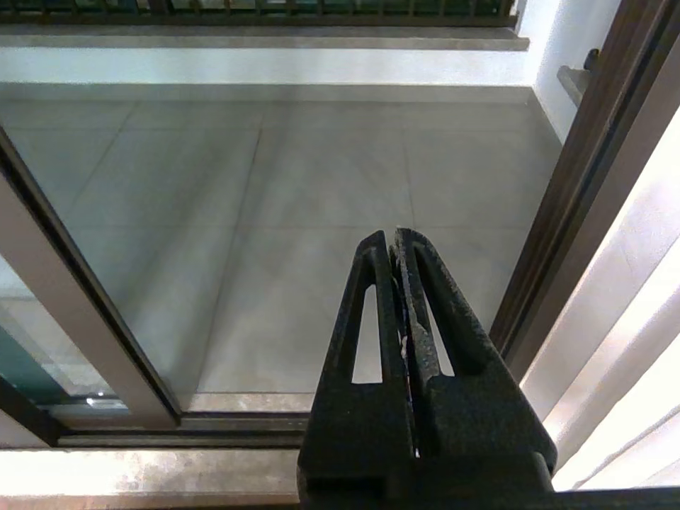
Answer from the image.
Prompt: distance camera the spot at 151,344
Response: approximately 120 cm

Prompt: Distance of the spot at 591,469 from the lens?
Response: approximately 61 cm

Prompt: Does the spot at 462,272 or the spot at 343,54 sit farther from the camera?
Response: the spot at 343,54

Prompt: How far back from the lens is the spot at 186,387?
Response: approximately 112 cm

